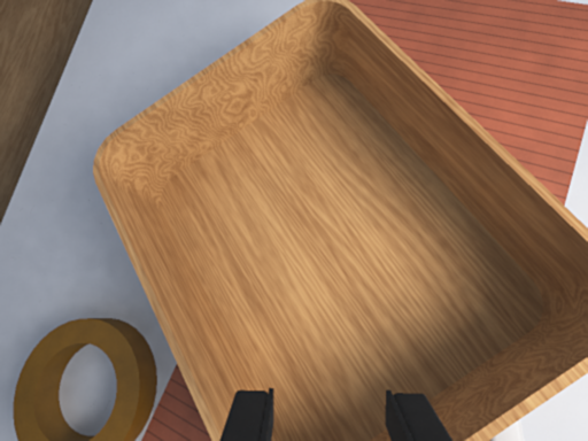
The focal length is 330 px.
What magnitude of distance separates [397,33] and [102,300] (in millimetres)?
386

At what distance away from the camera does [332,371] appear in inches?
9.97

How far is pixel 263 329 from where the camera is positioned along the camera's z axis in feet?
0.891

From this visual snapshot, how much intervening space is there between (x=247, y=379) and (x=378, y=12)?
370mm

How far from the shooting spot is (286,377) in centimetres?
25.8

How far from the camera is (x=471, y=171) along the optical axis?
0.229m

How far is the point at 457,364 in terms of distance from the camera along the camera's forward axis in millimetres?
239

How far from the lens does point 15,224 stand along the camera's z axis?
1.160 ft

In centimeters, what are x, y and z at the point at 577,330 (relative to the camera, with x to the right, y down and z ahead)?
(16.4, 6.4, 19.0)

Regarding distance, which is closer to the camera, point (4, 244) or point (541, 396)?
point (541, 396)

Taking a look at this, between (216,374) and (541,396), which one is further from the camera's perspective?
(216,374)

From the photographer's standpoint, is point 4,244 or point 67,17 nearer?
point 4,244

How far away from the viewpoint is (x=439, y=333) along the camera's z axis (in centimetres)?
24.6

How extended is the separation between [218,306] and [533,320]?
0.242 metres

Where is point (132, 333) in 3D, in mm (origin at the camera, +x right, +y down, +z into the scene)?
(-140, 98, 284)

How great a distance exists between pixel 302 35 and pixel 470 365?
0.943 feet

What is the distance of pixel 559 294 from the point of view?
218mm
